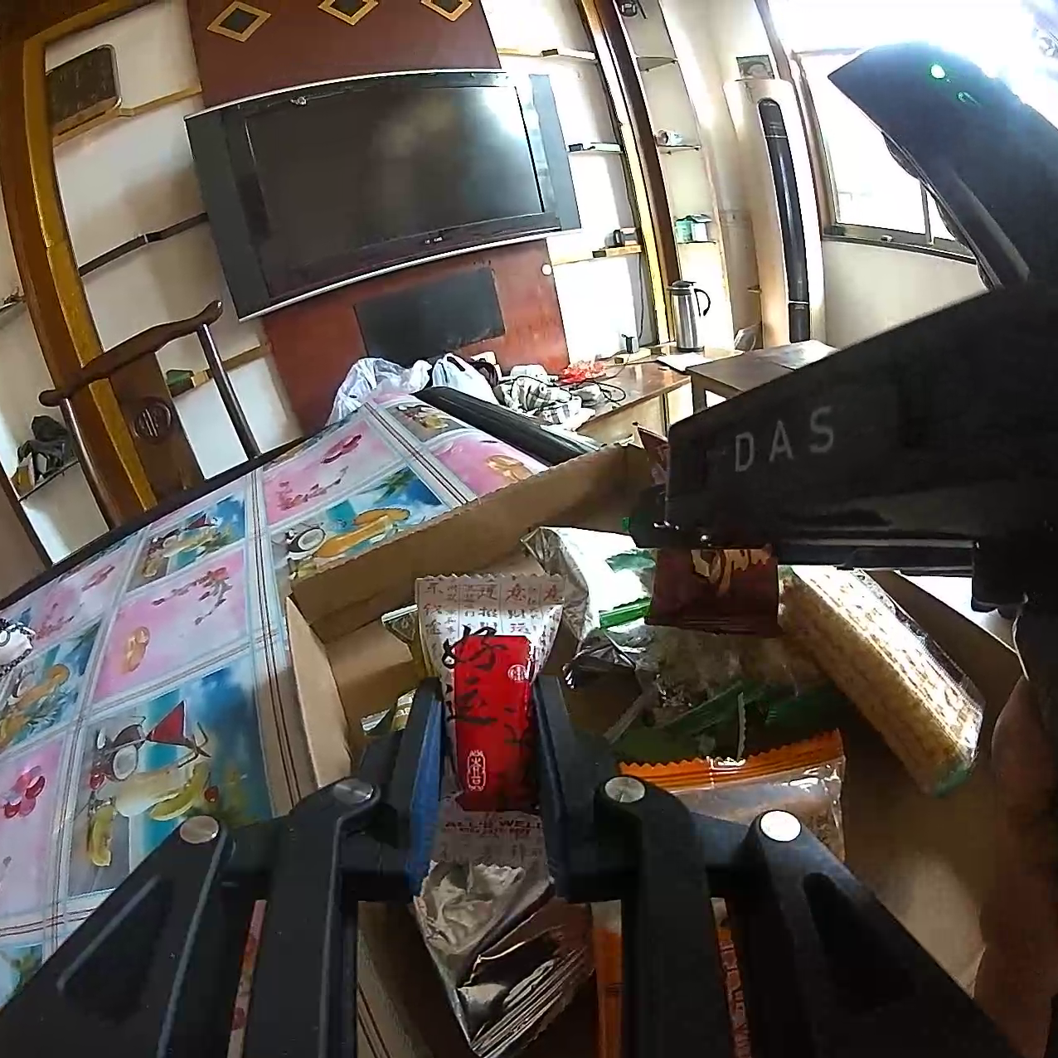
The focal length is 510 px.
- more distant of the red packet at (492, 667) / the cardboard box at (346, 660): The cardboard box
